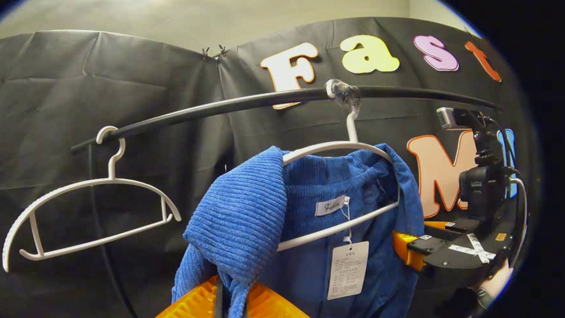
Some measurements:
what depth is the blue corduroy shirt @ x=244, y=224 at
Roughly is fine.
4 inches
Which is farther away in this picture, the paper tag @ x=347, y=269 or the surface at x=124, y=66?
The surface at x=124, y=66
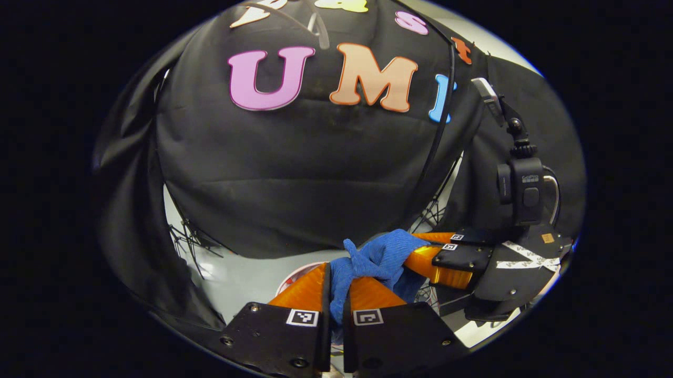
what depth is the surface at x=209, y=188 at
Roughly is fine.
21 inches
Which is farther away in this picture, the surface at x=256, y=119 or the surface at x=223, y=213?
The surface at x=223, y=213
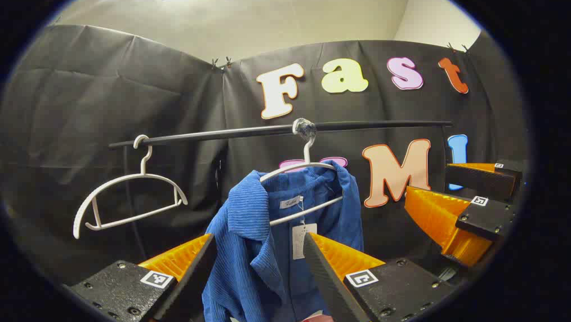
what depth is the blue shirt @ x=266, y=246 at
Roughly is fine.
7 inches
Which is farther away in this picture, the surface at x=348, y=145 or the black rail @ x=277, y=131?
The surface at x=348, y=145
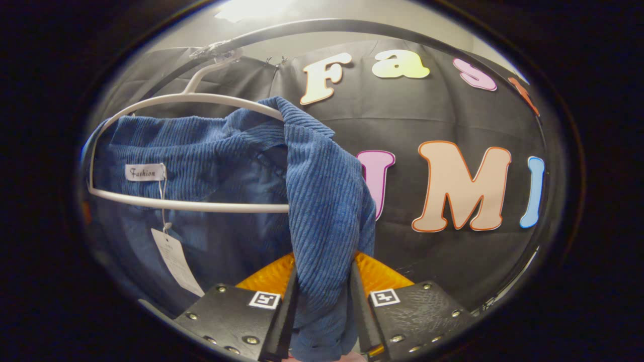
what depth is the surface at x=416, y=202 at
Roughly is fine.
16 inches
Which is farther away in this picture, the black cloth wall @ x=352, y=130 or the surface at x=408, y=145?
The black cloth wall @ x=352, y=130
